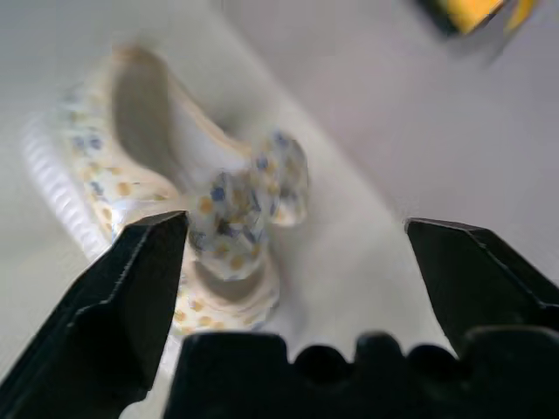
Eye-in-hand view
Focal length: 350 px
The surface at 159,253 appears at a camera distance of 7.9 cm.
In the real scene, the surface at 257,71 and the surface at 306,283 are separated by 14.2 cm, point to point.
From where the picture was taken, the surface at 276,70 is about 23.4 cm away.
Of the surface at 306,283 and the surface at 196,285, the one with the larger depth is the surface at 306,283.
The depth at the surface at 239,117 is 21.7 cm.
